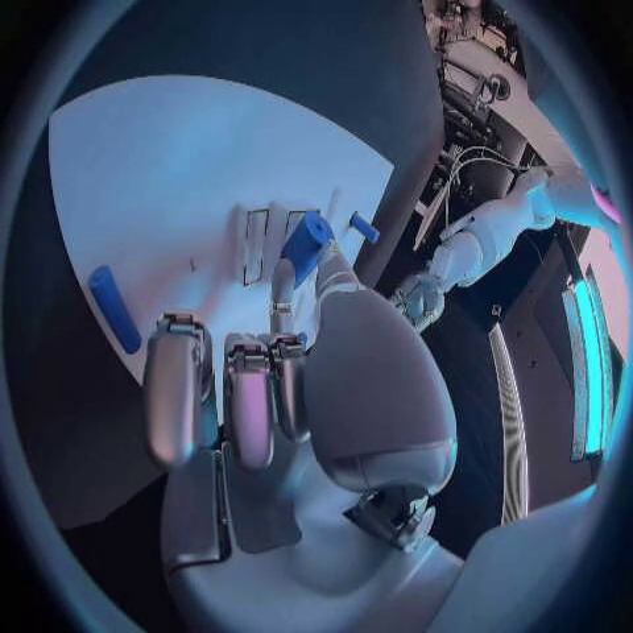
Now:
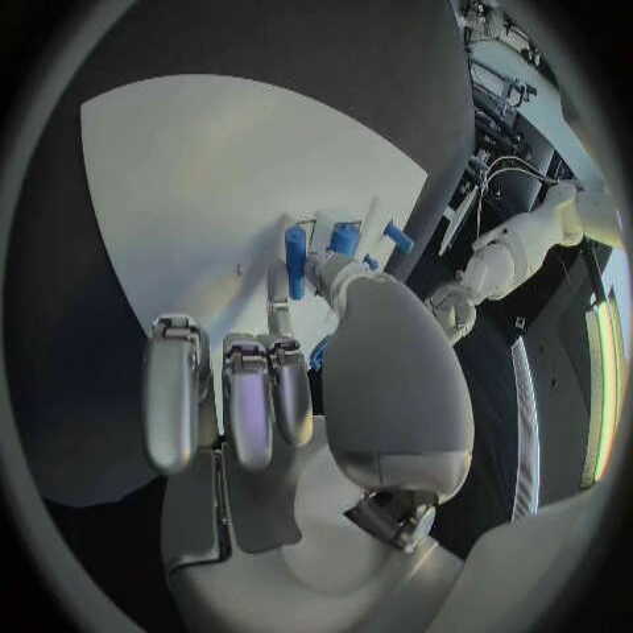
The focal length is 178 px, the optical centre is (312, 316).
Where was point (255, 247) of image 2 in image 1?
[210, 240]
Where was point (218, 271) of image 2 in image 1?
[174, 266]
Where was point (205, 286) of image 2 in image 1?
[162, 282]
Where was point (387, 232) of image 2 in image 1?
[353, 224]
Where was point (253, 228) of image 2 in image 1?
[208, 222]
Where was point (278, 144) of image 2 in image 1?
[229, 136]
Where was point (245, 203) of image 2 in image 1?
[198, 197]
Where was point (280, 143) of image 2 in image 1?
[231, 135]
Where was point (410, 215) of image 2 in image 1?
[378, 208]
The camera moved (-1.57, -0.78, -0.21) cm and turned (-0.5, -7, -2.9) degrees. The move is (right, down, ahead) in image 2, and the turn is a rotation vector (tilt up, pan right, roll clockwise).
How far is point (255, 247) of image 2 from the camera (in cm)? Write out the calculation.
Match in image 1: (210, 240)
Lens distortion: too large to triangulate
Depth ≈ 12.2 cm
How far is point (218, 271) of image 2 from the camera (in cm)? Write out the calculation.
Match in image 1: (174, 266)
Lens distortion: too large to triangulate
Depth ≈ 11.1 cm
